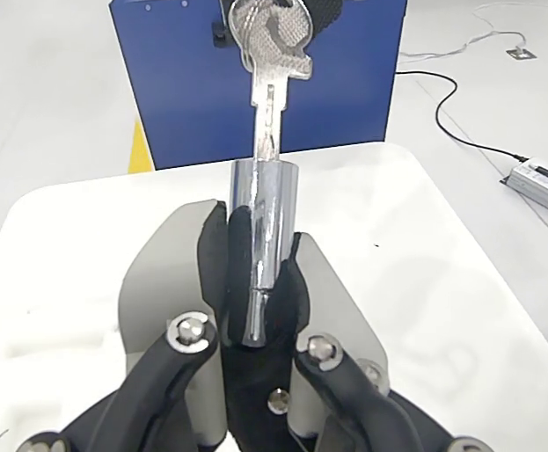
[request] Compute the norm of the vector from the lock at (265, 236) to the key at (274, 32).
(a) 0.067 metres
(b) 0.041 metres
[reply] a
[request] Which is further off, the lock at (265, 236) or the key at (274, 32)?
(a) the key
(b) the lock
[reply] a
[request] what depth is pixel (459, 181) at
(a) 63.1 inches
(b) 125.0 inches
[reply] a
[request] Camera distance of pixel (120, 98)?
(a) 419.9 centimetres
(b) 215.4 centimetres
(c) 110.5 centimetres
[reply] b
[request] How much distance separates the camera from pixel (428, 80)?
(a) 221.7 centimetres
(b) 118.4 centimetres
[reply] a
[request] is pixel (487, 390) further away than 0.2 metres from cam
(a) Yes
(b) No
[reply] a
